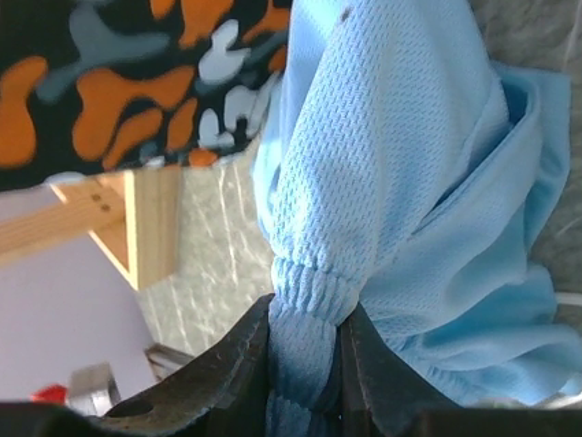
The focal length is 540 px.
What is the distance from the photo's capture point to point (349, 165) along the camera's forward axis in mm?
133

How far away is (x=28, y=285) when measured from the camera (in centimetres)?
73.7

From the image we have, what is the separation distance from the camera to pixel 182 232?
585 mm

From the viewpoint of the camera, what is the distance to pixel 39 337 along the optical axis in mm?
740

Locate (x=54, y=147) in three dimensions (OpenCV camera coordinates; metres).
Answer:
(-0.105, -0.031, 0.248)

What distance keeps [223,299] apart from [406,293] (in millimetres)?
416

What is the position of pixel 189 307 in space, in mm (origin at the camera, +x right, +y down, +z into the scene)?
(-121, 107, 652)

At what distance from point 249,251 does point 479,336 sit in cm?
28.8

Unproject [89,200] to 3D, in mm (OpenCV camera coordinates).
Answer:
(-239, -21, 660)

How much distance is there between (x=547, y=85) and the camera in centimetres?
22.2

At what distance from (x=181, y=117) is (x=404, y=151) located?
18.2 centimetres

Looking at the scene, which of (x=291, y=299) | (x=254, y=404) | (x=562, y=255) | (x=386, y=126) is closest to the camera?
(x=254, y=404)

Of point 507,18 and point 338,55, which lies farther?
point 507,18

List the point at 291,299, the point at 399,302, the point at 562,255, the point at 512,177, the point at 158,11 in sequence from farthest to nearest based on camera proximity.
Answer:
1. the point at 562,255
2. the point at 158,11
3. the point at 512,177
4. the point at 399,302
5. the point at 291,299

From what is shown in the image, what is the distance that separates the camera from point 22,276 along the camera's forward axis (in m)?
0.734

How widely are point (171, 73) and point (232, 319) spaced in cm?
35.5

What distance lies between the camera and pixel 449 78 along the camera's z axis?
159mm

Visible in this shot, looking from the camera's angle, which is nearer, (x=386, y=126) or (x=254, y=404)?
(x=254, y=404)

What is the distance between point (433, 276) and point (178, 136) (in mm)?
186

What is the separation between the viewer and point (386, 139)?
0.149 m

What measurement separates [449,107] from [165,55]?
146 mm

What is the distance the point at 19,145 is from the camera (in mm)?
234

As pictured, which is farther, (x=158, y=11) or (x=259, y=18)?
(x=259, y=18)
